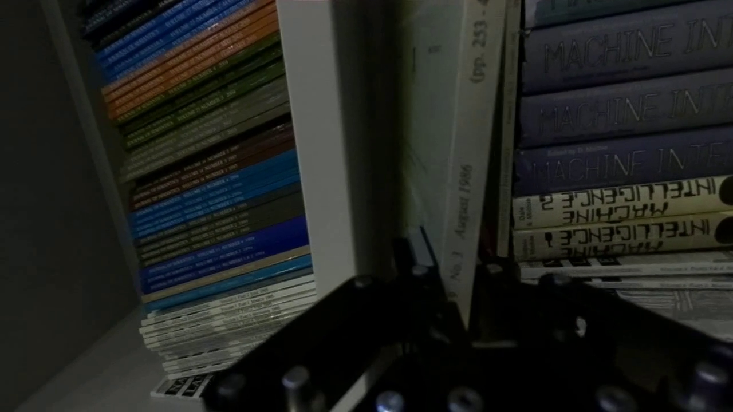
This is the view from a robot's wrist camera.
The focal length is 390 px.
Is it the case that the point at <566, 55> is closer to the camera than the point at <216, 203>?
Answer: yes
Camera-to-point at <169, 297> range?
Answer: 39.0cm
Would you say the point at <190, 317> sits under 20cm away from the camera?
Answer: no
Estimate the true distance between the point at <176, 240> and the point at <566, 55>.
Answer: 36.0cm
